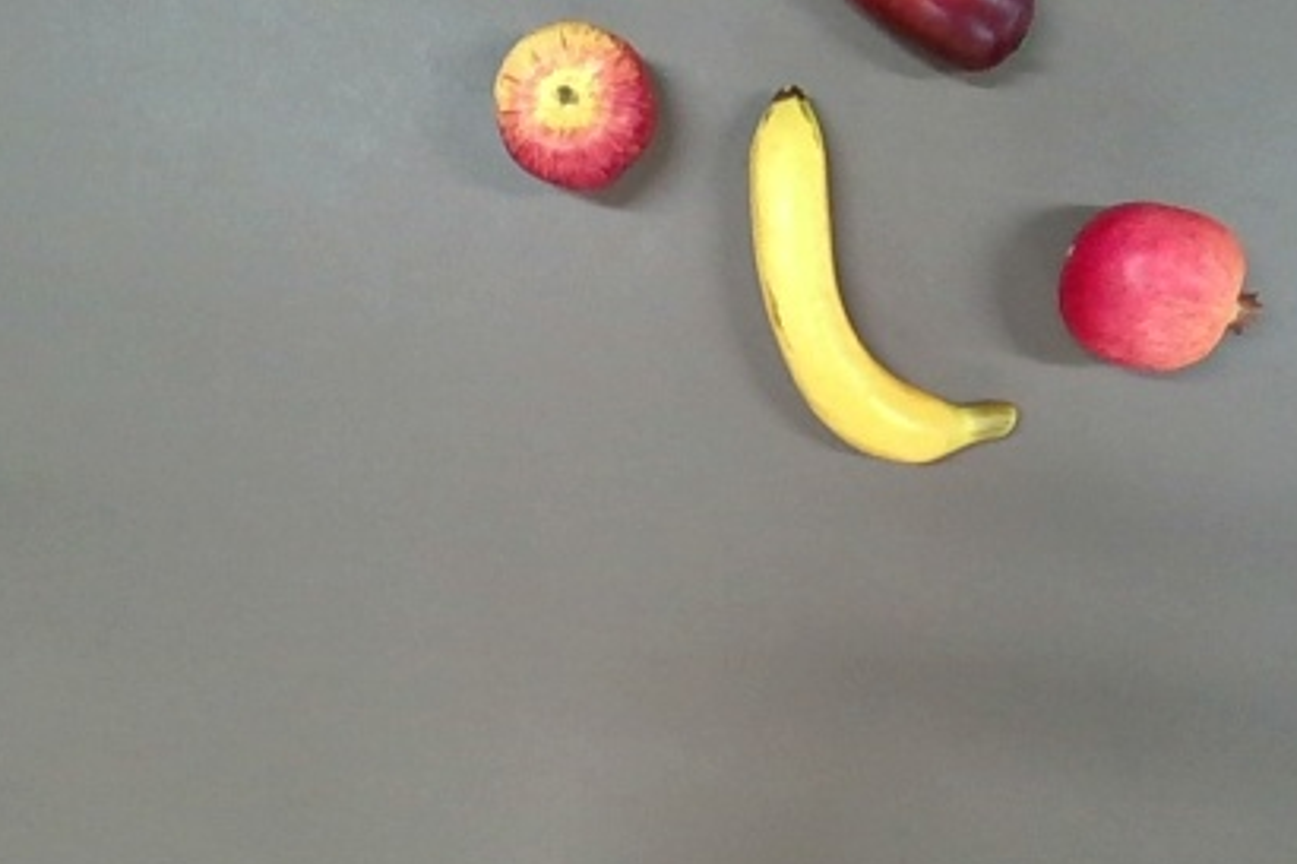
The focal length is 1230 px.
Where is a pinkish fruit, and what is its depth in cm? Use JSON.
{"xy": [577, 106], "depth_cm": 52.5}
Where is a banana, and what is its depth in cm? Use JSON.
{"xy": [893, 422], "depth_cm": 57.5}
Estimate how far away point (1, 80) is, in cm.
59.6
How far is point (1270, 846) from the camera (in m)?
0.646
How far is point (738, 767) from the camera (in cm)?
65.4
